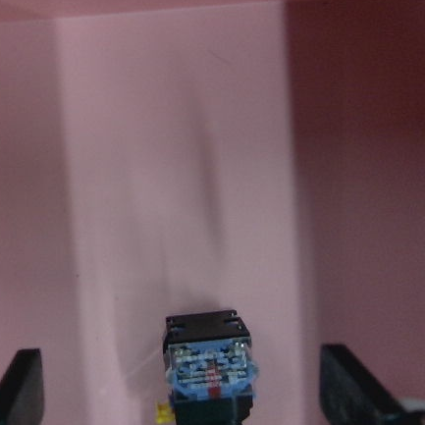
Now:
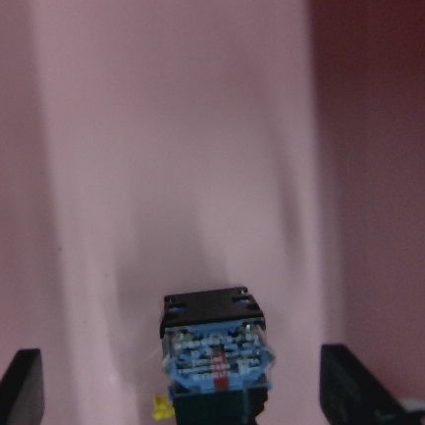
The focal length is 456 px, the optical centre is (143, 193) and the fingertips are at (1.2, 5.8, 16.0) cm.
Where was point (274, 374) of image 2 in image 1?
[258, 385]
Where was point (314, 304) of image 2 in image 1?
[292, 326]
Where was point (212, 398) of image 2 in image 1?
[206, 405]
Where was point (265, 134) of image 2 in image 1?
[251, 179]
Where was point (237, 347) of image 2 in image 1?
[227, 362]
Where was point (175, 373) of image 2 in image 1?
[176, 382]
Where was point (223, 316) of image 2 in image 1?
[216, 335]
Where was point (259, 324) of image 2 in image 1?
[246, 342]
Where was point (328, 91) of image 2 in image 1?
[305, 141]
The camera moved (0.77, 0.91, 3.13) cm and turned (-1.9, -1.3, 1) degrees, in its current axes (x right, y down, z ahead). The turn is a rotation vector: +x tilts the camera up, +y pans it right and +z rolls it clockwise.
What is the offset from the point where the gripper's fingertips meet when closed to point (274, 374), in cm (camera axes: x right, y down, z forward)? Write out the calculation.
Match in image 1: (258, 385)
Lens distortion: small
Without the rotation = (258, 385) rotated by (1.9, 1.3, -1) degrees = (271, 366)
Parallax in y = 366 − 374 = -8 px, too small to triangulate
Estimated depth ≈ 17.8 cm
Right of the camera = (x − centre x) × depth / focal length = (274 − 143) × 17.8 / 456 = 5.1 cm
Down from the camera = (y − centre y) × depth / focal length = (374 − 193) × 17.8 / 456 = 7.1 cm
Offset = (right, down, depth) − fingertips = (5.1, 7.1, 17.8) − (1.2, 5.8, 16.0) = (3.9, 1.3, 1.8) cm
Between the fingers? no
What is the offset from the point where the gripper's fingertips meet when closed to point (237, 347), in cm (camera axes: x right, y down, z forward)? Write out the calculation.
Match in image 1: (227, 362)
Lens distortion: small
Without the rotation = (227, 362) rotated by (1.9, 1.3, -1) degrees = (239, 344)
Parallax in y = 344 − 347 = -3 px, too small to triangulate
Estimated depth ≈ 14.6 cm
Right of the camera = (x − centre x) × depth / focal length = (237 − 143) × 14.6 / 456 = 3.0 cm
Down from the camera = (y − centre y) × depth / focal length = (347 − 193) × 14.6 / 456 = 4.9 cm
Offset = (right, down, depth) − fingertips = (3.0, 4.9, 14.6) − (1.2, 5.8, 16.0) = (1.8, -0.9, -1.4) cm
Between the fingers? yes
